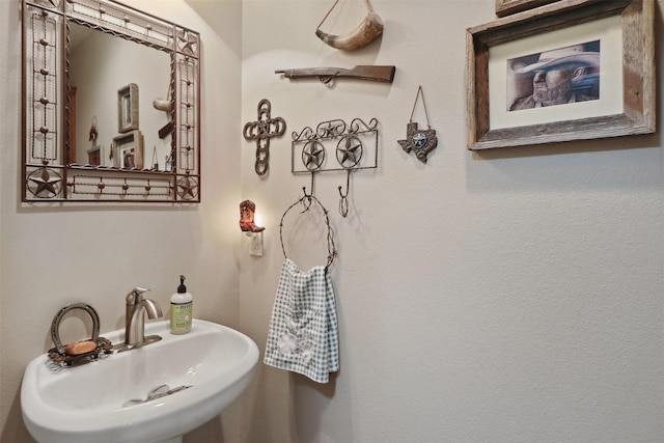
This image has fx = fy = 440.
Physically, the wall hanging ornament located at <342, 73> is about 0.36 m in length.
The width of the soap dispenser is 0.07 m.
Along its longest axis, the soap dispenser measures 0.19 m.
Measured along its longest side, the gingham checkered towel located at <304, 324> is about 0.36 m.
The towel ring lies at roughly 1.44 m from the camera.
The soap dish lies at roughly 1.21 m from the camera.
Looking through the camera, the wall hanging ornament located at <342, 73> is about 1.37 m away.
